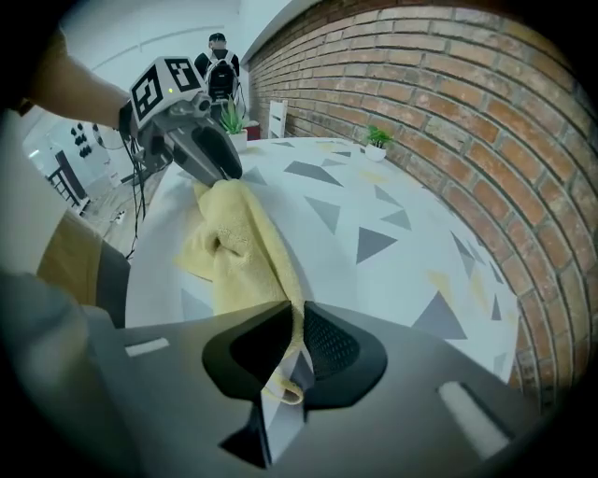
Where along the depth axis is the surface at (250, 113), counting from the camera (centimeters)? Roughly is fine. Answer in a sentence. Measured from the camera, the surface at (250, 113) is 164 centimeters away.
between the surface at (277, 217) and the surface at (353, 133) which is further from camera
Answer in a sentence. When the surface at (277, 217) and the surface at (353, 133) are compared by camera distance, the farther is the surface at (353, 133).
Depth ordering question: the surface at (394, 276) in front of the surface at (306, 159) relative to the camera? Yes
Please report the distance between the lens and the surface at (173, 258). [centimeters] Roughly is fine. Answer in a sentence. The range from the camera to the surface at (173, 258) is 12 centimeters.
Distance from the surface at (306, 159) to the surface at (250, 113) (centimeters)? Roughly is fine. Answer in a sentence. A straight line from the surface at (250, 113) to the surface at (306, 159) would be 224 centimeters long.
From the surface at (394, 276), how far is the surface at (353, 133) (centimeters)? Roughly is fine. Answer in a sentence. A straight line from the surface at (394, 276) to the surface at (353, 133) would be 54 centimeters long.
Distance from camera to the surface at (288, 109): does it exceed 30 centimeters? Yes
